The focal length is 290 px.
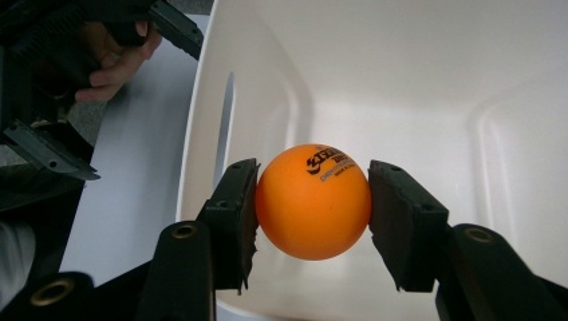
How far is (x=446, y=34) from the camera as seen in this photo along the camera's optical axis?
20.6 cm

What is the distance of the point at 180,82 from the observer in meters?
0.302

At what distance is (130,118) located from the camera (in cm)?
29.0

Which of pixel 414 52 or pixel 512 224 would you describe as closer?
pixel 414 52

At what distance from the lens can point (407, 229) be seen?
6.8 cm

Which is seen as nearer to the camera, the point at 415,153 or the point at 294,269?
the point at 294,269

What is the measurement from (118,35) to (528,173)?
1.114 ft

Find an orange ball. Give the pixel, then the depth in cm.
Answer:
(312, 202), 7.3 cm

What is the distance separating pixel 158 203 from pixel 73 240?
79mm

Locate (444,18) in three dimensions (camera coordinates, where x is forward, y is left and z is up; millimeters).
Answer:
(194, -108, 96)

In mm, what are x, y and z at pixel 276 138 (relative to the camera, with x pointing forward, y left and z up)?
(279, 7, 21)

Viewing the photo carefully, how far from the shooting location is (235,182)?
3.17 inches

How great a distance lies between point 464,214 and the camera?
10.30 inches

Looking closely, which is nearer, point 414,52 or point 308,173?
point 308,173

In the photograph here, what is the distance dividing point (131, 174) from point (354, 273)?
0.220m

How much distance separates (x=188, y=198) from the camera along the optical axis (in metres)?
0.122

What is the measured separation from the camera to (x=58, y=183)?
43.3 cm
